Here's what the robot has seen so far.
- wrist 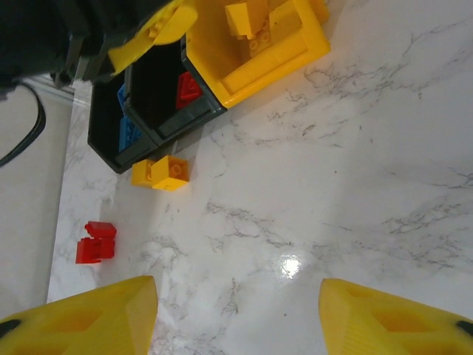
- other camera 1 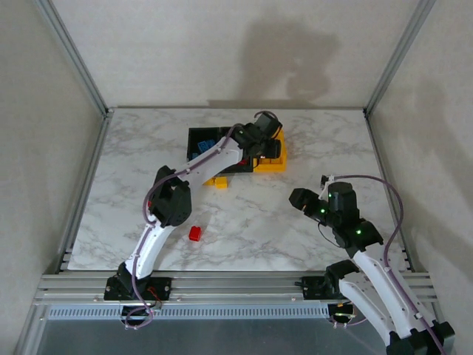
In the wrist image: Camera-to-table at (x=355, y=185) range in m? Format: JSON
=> {"answer_m": 0.232}
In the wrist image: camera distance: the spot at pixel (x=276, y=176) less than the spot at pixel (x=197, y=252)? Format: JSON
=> {"answer": true}
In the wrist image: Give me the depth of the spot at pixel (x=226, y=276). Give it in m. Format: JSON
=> {"answer_m": 0.305}
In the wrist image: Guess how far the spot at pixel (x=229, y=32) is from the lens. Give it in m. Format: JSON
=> {"answer_m": 0.340}
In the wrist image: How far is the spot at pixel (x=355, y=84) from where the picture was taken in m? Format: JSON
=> {"answer_m": 0.247}
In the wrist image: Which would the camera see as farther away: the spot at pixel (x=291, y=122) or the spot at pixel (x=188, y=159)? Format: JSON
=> {"answer": "spot at pixel (x=188, y=159)"}
